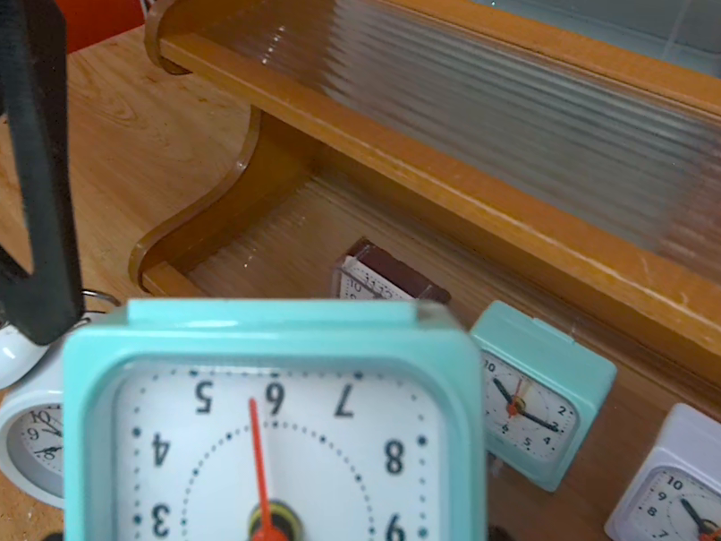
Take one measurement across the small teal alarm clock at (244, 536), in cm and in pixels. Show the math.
Physical span ≈ 5.3 cm
Endpoints: (66, 536), (485, 536)
Span in the image = 485 - 66 = 419 px
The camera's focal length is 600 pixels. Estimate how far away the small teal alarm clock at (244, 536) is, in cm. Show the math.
Depth = focal length × physical span / span in the image = 600 × 5.3 / 419 = 7.6 cm
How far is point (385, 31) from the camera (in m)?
0.332
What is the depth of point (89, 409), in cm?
7.7
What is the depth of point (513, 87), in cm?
28.9
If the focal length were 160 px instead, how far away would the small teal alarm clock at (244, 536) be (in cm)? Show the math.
Depth = focal length × physical span / span in the image = 160 × 5.3 / 419 = 2.0 cm
